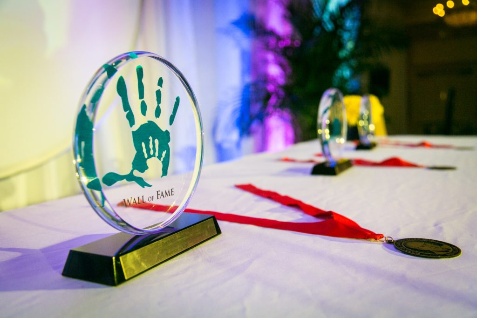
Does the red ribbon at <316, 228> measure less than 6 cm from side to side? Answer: yes
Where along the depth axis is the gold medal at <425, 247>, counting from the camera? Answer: 52.0 cm
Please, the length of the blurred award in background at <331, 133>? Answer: 15.7 cm
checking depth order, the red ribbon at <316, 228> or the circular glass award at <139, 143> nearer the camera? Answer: the circular glass award
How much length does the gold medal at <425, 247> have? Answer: 7.3 cm
